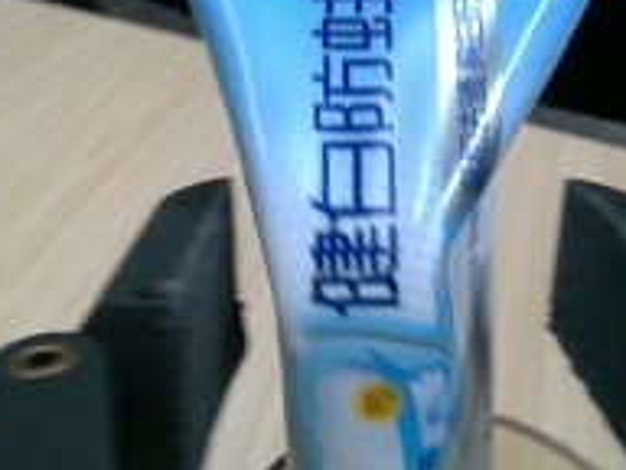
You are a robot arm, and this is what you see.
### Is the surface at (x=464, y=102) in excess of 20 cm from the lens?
no

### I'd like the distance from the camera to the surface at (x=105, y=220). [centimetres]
Around 31.2 cm.

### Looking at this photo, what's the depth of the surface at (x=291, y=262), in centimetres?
The camera is 8.5 cm from the surface at (x=291, y=262).

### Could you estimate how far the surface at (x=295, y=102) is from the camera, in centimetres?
Roughly 8.6 cm.

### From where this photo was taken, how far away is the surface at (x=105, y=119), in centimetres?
It's 36.8 cm away.

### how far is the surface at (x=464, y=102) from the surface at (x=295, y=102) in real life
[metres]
Roughly 0.021 m in a straight line.

